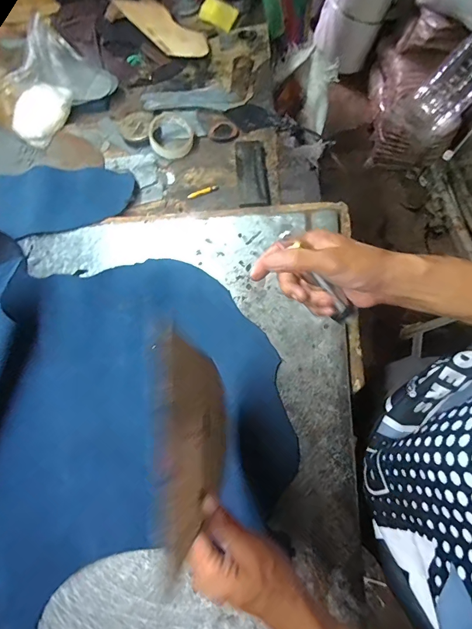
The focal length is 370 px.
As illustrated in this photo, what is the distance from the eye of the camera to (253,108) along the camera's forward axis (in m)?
0.768

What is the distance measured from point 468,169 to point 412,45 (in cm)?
57.9

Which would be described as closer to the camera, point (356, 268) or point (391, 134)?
point (356, 268)

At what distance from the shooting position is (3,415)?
19.92 inches

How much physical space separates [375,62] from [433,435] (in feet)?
6.817

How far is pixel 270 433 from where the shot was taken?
1.694ft

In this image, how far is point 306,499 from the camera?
0.484 metres

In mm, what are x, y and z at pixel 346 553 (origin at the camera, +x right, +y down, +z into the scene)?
(138, 300, 455)

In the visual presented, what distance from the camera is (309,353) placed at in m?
0.547

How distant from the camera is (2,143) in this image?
77.7 cm

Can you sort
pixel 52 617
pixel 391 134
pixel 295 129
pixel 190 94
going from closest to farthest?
pixel 52 617 → pixel 190 94 → pixel 295 129 → pixel 391 134

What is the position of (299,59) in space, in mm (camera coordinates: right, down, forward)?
(174, -694, 1008)

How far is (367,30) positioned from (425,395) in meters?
2.025

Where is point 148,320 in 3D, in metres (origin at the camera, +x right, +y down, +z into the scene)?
(-0.141, 0.010, 0.592)

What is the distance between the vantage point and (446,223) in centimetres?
160.6

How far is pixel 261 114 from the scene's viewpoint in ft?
2.493

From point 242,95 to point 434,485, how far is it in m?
0.808

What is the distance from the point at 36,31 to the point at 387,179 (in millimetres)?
1488

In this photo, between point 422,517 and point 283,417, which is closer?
point 422,517

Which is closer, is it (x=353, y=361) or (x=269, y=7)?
(x=353, y=361)

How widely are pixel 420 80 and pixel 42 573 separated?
201.5 centimetres

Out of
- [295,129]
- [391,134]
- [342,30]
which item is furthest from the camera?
[342,30]

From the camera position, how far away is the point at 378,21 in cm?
177.2
